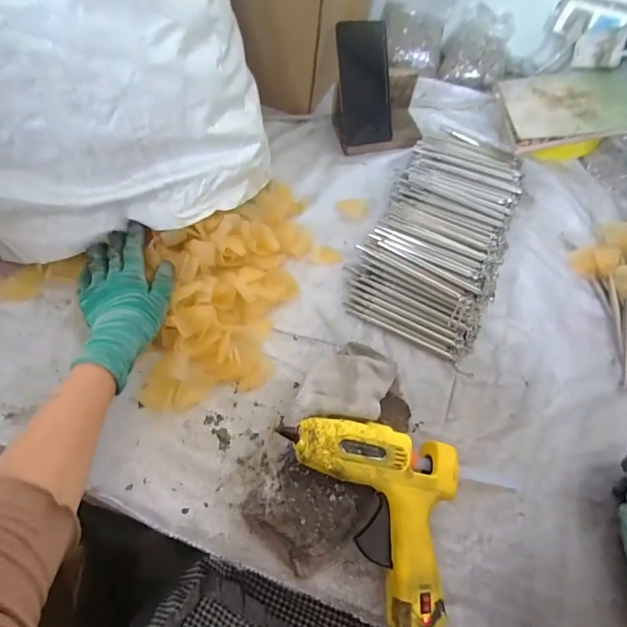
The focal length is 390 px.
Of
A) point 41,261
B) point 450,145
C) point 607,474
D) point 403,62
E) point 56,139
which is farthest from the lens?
point 403,62

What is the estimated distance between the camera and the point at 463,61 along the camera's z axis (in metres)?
0.70

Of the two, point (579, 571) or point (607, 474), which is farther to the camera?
point (607, 474)

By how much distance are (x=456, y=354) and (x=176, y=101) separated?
16.15 inches

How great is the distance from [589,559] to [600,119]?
577 millimetres

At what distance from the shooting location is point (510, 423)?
433 mm

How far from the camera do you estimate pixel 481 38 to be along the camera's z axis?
0.69 m

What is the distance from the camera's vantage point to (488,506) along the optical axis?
39.7cm

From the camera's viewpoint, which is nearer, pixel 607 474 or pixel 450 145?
pixel 607 474

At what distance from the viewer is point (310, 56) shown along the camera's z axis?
0.58 meters

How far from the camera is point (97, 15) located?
31.2 cm

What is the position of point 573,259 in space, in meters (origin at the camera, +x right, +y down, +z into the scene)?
(0.364, -0.075, 0.549)

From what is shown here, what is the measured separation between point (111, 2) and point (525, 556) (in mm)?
606

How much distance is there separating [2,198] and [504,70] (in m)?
0.81

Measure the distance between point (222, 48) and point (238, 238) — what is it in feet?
0.65

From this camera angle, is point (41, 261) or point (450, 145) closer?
point (41, 261)

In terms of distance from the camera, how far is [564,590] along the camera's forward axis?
1.193ft

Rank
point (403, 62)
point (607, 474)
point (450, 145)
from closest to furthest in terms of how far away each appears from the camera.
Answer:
point (607, 474) → point (450, 145) → point (403, 62)

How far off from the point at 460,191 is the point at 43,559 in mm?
592

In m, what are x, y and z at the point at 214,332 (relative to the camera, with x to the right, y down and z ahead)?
(-0.113, 0.022, 0.445)

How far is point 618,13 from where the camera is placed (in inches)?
24.00

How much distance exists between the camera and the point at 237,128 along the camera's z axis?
46.7cm

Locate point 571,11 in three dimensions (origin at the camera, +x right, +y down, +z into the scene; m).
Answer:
(0.407, -0.477, 0.619)
